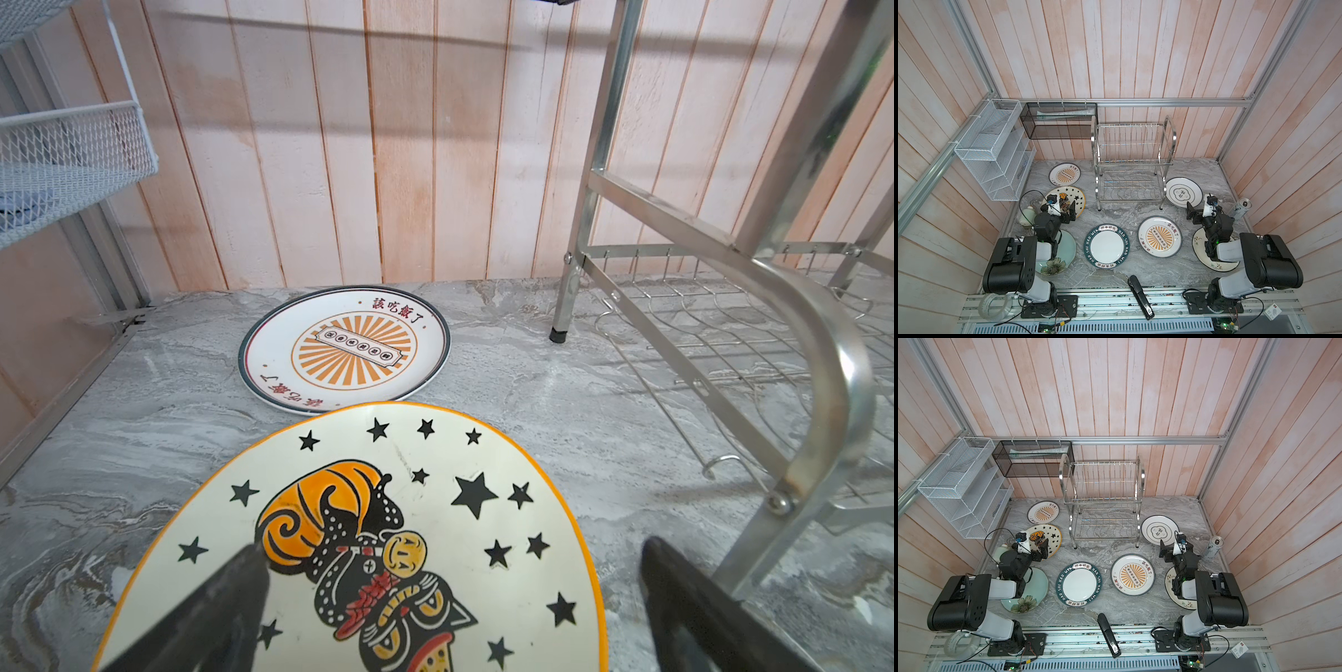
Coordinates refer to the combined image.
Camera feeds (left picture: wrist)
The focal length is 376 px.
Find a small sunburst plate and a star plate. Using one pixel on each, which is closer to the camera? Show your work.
Small sunburst plate: pixel (345, 349), depth ≈ 34.3 cm
Star plate: pixel (418, 510), depth ≈ 22.2 cm
Depths: 22.2 < 34.3
Answer: star plate
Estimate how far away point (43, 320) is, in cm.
33.6
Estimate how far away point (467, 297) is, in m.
0.437
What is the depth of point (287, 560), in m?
0.196
